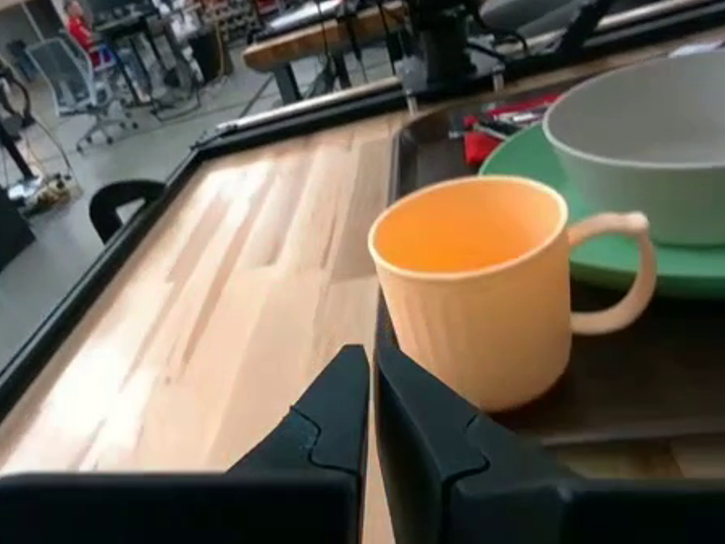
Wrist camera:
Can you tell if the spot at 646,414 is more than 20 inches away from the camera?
No.
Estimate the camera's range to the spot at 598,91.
The spot at 598,91 lies at roughly 15 inches from the camera.
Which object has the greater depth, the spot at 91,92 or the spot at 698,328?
Seen from the camera, of the spot at 91,92 and the spot at 698,328 the further one is the spot at 91,92.
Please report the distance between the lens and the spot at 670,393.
Looking through the camera, the spot at 670,393 is about 10 inches away.
